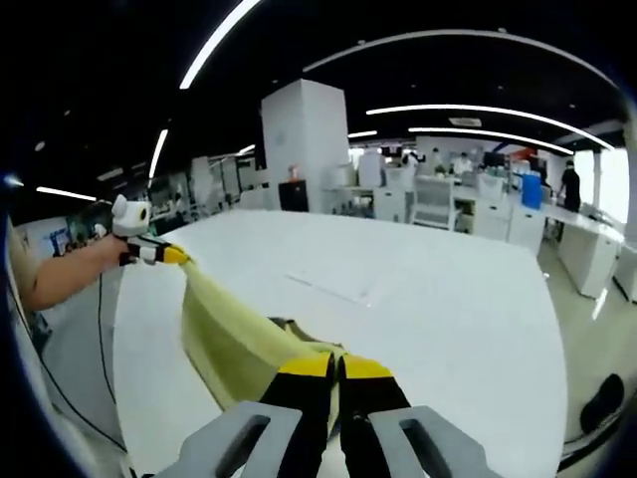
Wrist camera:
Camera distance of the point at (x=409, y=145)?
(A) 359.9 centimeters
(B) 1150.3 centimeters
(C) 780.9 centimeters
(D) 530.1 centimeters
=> D
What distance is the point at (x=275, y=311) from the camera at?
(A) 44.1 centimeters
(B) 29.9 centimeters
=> A
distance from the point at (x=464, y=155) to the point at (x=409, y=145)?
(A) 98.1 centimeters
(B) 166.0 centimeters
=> B
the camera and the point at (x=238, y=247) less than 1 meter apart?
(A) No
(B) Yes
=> B
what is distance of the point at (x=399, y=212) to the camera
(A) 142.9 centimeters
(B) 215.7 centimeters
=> B
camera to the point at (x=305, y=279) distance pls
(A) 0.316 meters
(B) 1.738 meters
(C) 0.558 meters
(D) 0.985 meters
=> C
